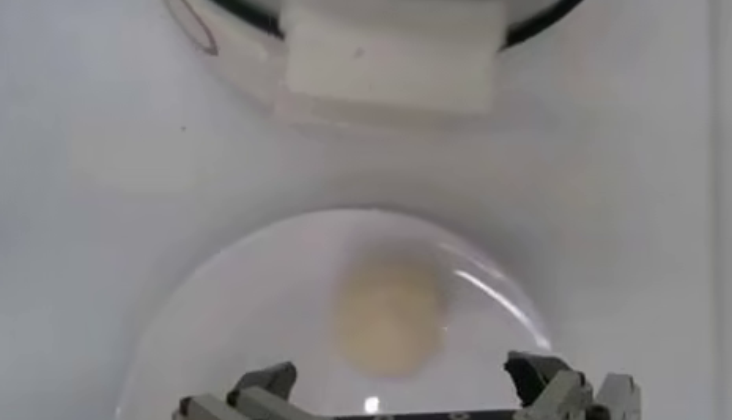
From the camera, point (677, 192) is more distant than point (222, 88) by 6.0cm.
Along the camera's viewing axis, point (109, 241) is 35.4cm out.
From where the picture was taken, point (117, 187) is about 35.9cm away.
